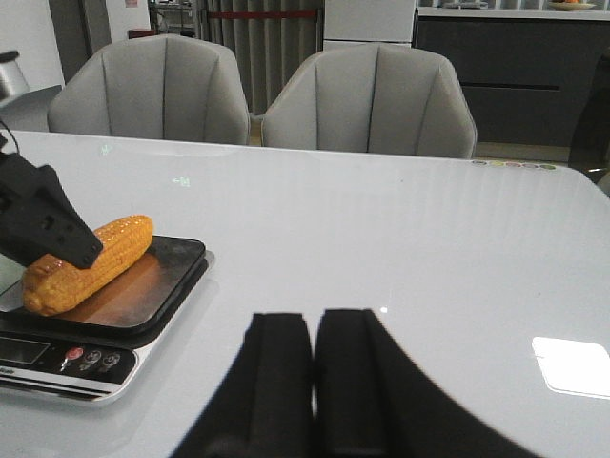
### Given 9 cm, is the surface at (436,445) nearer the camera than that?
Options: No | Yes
Yes

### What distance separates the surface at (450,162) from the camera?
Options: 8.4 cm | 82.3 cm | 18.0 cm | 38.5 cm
82.3 cm

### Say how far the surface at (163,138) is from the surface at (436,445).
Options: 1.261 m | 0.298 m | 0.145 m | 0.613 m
1.261 m

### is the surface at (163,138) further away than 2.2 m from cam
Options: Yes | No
No

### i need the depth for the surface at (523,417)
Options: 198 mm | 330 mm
330 mm

